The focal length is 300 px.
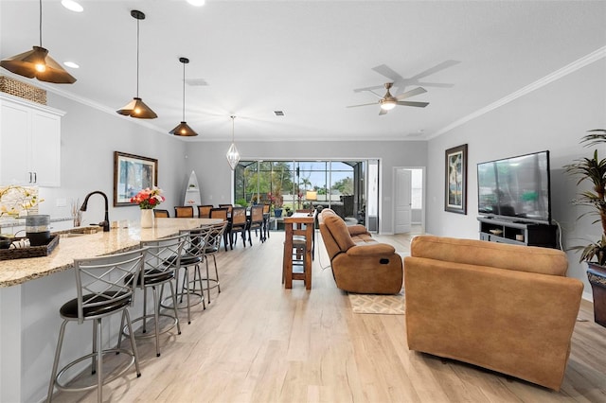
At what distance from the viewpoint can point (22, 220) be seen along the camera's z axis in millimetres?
3701

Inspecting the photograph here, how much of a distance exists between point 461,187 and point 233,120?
528 cm

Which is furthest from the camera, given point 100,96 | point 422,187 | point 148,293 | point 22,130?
point 422,187

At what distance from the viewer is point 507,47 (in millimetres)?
3285

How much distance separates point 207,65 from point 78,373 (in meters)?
3.41

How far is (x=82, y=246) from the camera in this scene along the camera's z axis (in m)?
2.22

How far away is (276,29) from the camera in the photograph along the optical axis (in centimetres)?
295

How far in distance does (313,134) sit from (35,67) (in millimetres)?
6664

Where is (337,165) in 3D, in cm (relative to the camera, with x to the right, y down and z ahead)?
(109, -115, 944)

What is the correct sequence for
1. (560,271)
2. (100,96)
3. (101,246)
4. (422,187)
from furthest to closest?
1. (422,187)
2. (100,96)
3. (101,246)
4. (560,271)

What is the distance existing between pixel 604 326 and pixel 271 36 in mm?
4351

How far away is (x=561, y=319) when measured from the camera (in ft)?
5.92

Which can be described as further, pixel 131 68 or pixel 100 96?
pixel 100 96

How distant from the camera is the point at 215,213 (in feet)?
20.9

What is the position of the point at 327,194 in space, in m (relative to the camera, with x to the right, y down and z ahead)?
(0.78, -0.23, 9.59)

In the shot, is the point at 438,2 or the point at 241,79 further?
the point at 241,79

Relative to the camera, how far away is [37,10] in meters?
2.71

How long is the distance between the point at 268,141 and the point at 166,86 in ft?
14.9

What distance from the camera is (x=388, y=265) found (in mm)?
3650

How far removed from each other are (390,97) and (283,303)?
122 inches

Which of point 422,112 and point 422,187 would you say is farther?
point 422,187

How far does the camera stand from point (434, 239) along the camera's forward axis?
2.22 meters

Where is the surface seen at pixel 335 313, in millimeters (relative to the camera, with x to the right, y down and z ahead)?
(346, 1190, 3162)
